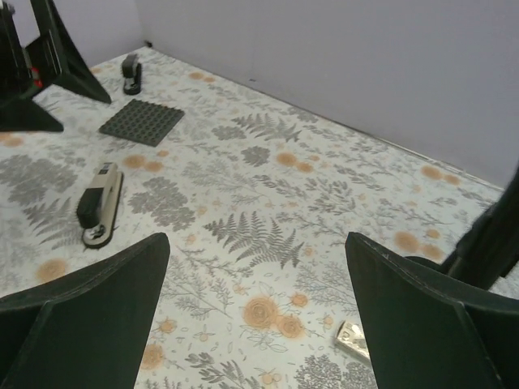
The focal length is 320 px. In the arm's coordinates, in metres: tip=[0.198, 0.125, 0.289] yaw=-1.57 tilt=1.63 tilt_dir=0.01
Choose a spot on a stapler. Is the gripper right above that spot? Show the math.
Stapler: at (96, 212)
Going straight down, the gripper lands at: (243, 388)
Gap right in the picture: about -0.213 m
Gap up in the picture: about 0.195 m
Picture right, in the arm's axes = (cos(yaw), sin(yaw)) = (cos(-1.57), sin(-1.57)) = (0.001, -1.000)
Picture up, in the arm's axes = (-sin(yaw), cos(yaw)) = (1.000, 0.001)
Move = gap right * picture right + gap up * picture up = -0.213 * (0.001, -1.000) + 0.195 * (1.000, 0.001) = (0.195, 0.213) m
New position = tip + move = (0.198, 0.125) + (0.195, 0.213) = (0.393, 0.338) m
Length of the move = sqrt(0.195^2 + 0.213^2) = 0.289 m
Lined up (within 0.02 m)? 0.289 >= 0.02, so no
